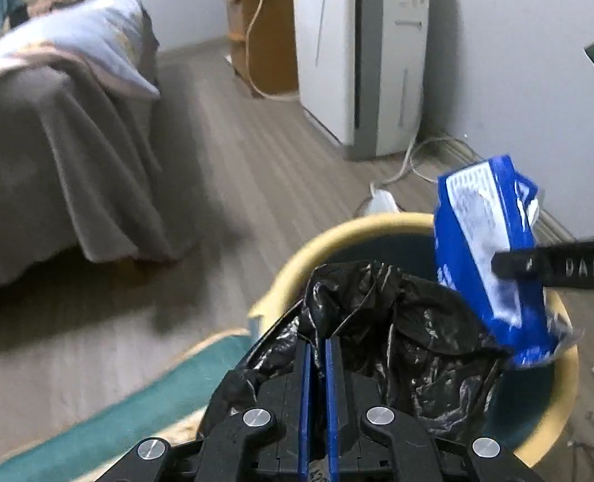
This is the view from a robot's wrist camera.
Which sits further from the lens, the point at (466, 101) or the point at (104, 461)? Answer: The point at (466, 101).
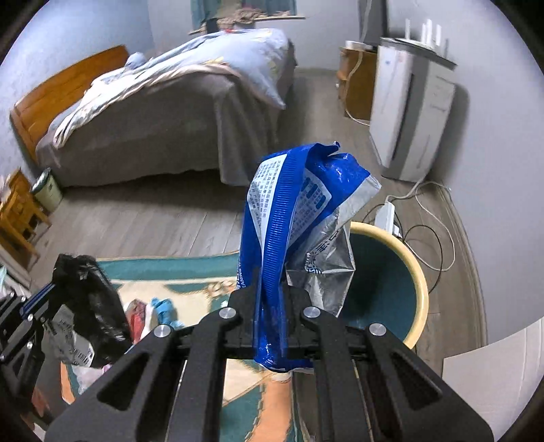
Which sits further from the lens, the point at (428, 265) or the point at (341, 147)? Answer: The point at (341, 147).
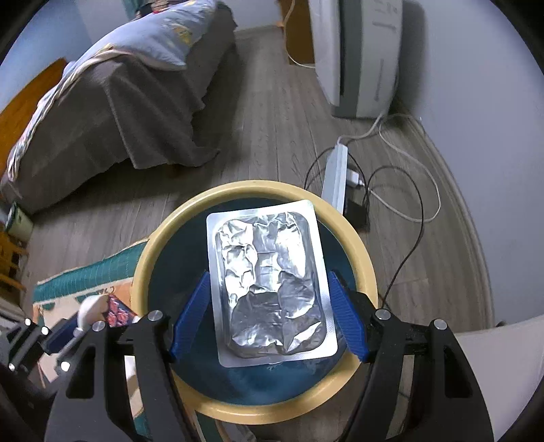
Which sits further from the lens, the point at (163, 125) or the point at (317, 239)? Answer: The point at (163, 125).
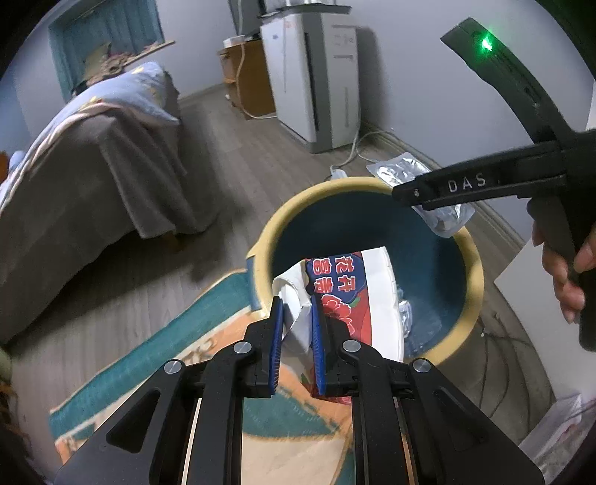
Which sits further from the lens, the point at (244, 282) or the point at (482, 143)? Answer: The point at (482, 143).
